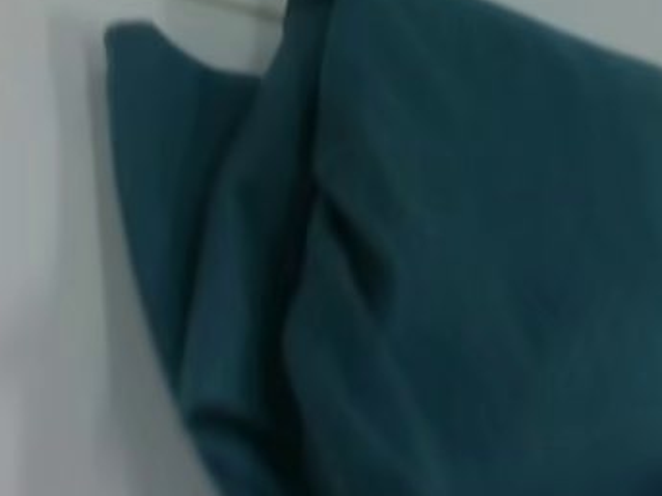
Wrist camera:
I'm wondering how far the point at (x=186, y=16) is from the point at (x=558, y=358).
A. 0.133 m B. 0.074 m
A
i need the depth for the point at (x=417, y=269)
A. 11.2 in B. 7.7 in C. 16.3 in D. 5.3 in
A
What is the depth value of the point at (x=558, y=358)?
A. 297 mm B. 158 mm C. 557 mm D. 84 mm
A
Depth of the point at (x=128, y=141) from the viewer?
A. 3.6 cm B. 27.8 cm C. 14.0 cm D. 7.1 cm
B
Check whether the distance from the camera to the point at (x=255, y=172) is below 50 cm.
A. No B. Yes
B
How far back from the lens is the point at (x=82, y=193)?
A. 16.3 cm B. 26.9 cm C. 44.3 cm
B
